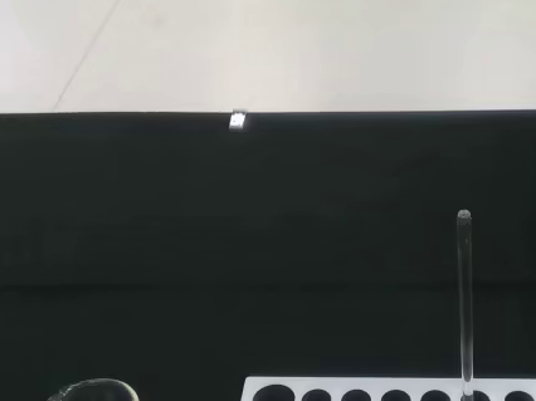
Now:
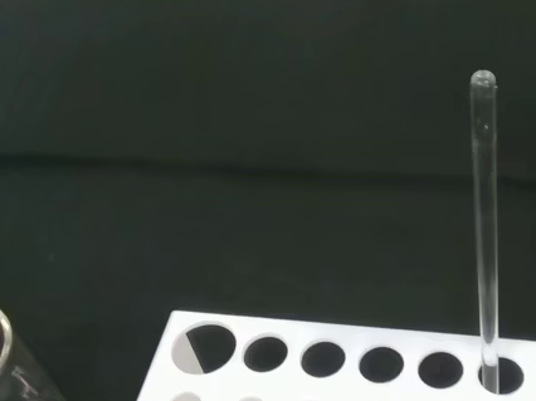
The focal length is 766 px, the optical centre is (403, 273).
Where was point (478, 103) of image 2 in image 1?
[462, 227]
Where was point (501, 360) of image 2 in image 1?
[474, 392]
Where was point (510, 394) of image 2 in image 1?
out of view
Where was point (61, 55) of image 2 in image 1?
[98, 207]
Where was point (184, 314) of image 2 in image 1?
[255, 379]
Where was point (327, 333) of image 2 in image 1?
[356, 384]
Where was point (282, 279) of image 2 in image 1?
[300, 362]
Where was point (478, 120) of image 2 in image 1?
[462, 236]
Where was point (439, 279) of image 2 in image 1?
[416, 354]
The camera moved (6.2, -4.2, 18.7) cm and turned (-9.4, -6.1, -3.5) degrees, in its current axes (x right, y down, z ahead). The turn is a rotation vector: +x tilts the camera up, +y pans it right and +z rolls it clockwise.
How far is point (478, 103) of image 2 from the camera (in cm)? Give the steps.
In image 1: (462, 227)
Lens distortion: small
With the camera's turn undone = (462, 227) rotated by (9.4, 6.1, 3.5) degrees = (554, 103)
Disparity in x = 554 - 478 = 76 px
Pixels from centre = 554 - 403 = 151 px
Depth = (focal length * move right - pixels from centre * move ahead) / disparity = (766 * 6.2 - 151 * 18.7) / 76 = (4749.2 - 2823.7) / 76 = 1925.5 / 76 = 25.3 cm
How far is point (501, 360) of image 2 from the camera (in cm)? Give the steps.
In image 1: (474, 392)
Lens distortion: small
With the camera's turn undone = (474, 392) rotated by (9.4, 6.1, 3.5) degrees = (552, 273)
Disparity in y = 273 - 360 = -87 px
Pixels from centre = 273 - 273 = 0 px
Depth = (focal length * move down - pixels from centre * move ahead) / disparity = (766 * (-4.2) - 0 * 18.7) / (-87) = (-3217.2 - 0) / (-87) = -3217.2 / (-87) = 37.0 cm
